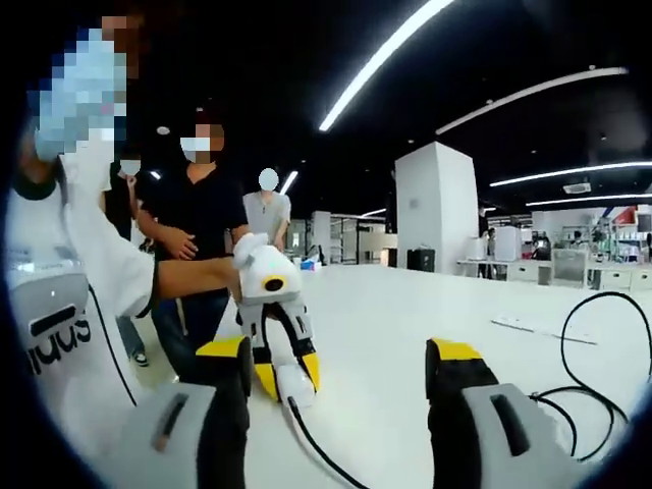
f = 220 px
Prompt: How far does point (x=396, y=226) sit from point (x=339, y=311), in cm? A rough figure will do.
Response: About 353 cm.

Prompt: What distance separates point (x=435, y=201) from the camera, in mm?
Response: 2946 mm, roughly.

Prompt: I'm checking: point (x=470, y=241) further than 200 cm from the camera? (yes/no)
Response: Yes.

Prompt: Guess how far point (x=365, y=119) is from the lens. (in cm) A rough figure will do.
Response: Somewhere near 280 cm.

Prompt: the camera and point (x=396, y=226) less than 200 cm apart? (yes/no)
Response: No.

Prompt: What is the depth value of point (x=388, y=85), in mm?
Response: It's about 1994 mm away.

